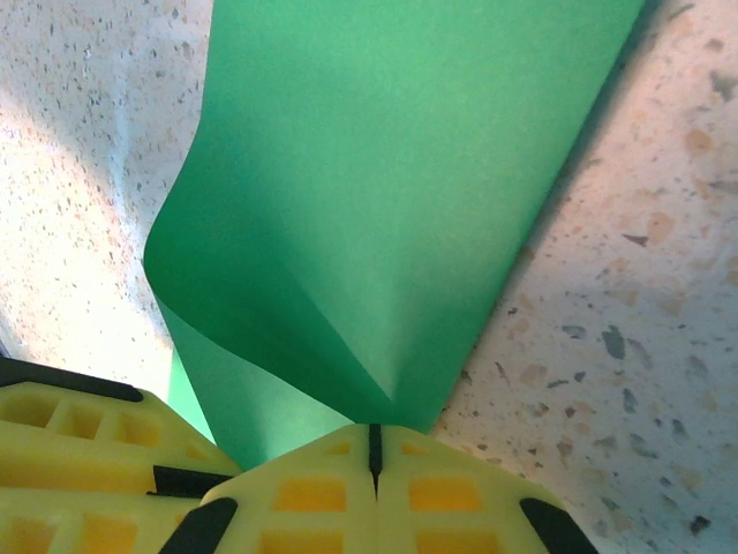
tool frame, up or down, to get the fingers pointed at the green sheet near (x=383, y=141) The gripper should go up.
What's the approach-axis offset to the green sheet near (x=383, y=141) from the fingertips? 19 mm ahead.
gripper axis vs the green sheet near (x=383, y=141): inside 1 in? nope
